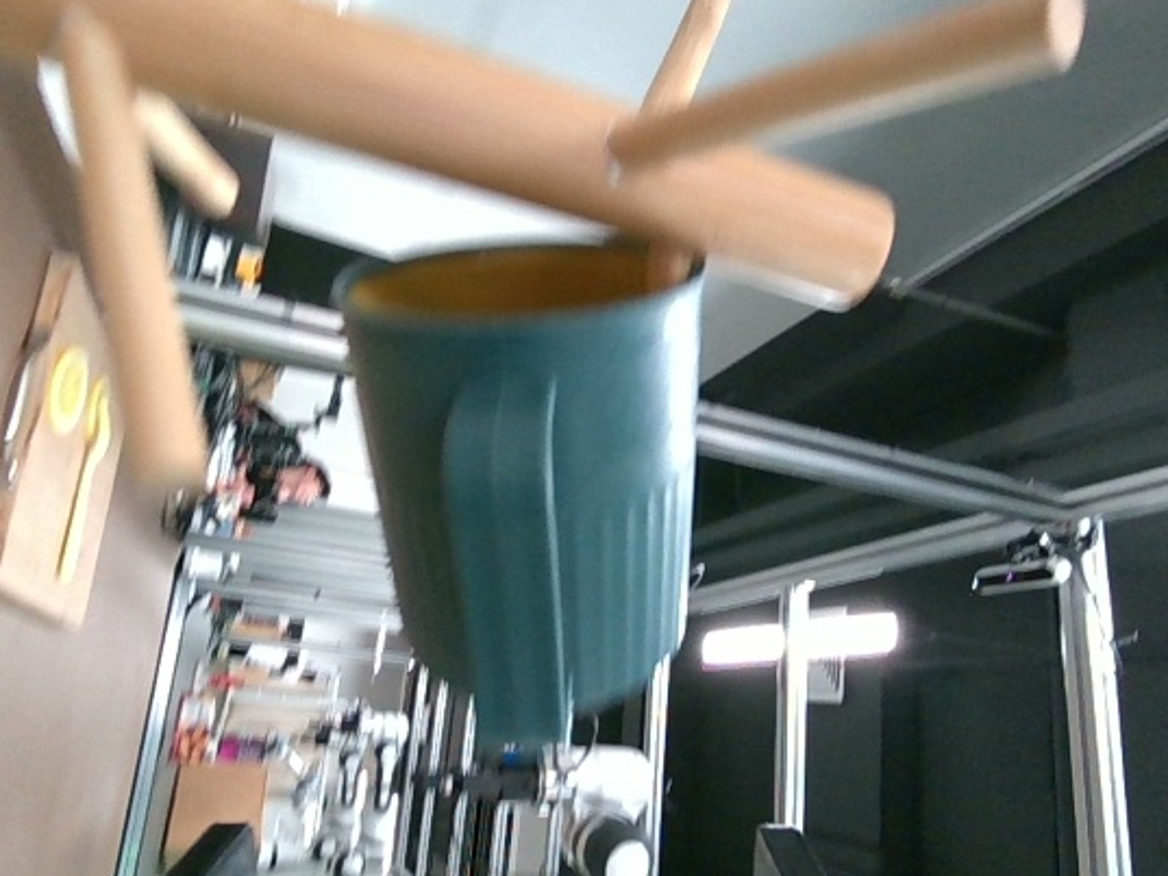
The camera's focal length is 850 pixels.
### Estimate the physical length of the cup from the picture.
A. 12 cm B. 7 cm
A

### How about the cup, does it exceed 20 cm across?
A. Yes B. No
B

